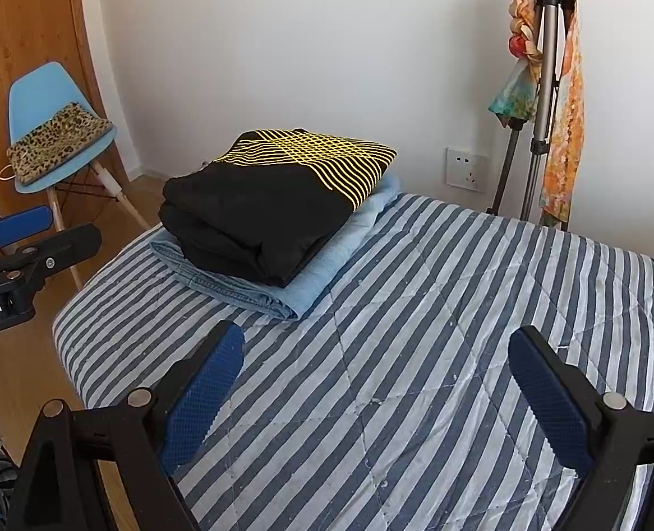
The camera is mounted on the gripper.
Question: Estimate how far from the lens the point at <372, 348> is.
Answer: 29 centimetres

Question: How far apart, point to point, are the point at <121, 133> and the point at <372, 348>?
Answer: 190 centimetres

Question: Depth of the point at <223, 278> from the viewer?
Answer: 35 centimetres

Question: What's the spatial distance between the point at <408, 97> and the point at <545, 459>?
Answer: 66 centimetres

Question: Looking at this photo, what's the depth of the point at <545, 459>?
Answer: 18 centimetres

Question: Depth to the point at <121, 133>, please.
Answer: 156 centimetres

Question: The point at <317, 312> or the point at <226, 442>, which one's closer?
Answer: the point at <226, 442>

